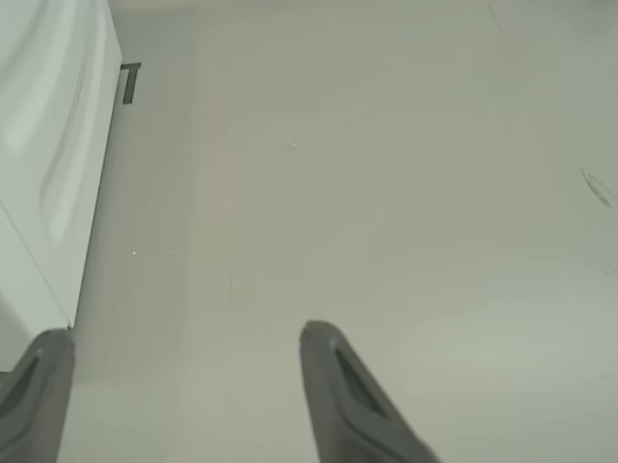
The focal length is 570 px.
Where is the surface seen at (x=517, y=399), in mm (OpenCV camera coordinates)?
(144, 119, 437)

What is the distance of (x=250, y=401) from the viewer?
0.43 m

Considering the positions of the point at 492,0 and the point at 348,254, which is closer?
the point at 348,254

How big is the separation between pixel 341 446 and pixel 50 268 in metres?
0.36

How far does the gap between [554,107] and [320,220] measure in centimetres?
27.0

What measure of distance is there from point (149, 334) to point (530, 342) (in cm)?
29.1

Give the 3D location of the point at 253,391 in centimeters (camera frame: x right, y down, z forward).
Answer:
(-4.1, 12.2, 43.5)

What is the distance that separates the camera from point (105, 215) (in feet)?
1.80

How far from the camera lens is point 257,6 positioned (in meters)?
0.78

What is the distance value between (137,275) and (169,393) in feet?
0.40

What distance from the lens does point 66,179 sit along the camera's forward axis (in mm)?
458

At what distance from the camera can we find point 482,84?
66.6 centimetres

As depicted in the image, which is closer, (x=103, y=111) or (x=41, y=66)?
(x=41, y=66)

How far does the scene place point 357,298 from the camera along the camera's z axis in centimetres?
48.9

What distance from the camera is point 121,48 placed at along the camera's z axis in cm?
73.1

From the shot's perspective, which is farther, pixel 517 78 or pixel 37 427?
pixel 517 78

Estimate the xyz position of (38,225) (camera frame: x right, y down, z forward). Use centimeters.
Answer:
(-18.9, -0.5, 38.8)

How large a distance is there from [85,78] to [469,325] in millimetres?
396

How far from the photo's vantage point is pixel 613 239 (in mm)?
532

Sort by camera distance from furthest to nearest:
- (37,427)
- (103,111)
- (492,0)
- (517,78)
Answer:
(492,0) > (517,78) > (103,111) > (37,427)

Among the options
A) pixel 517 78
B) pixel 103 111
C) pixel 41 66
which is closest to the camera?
pixel 41 66

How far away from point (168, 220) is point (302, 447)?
248mm

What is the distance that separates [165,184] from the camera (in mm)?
574
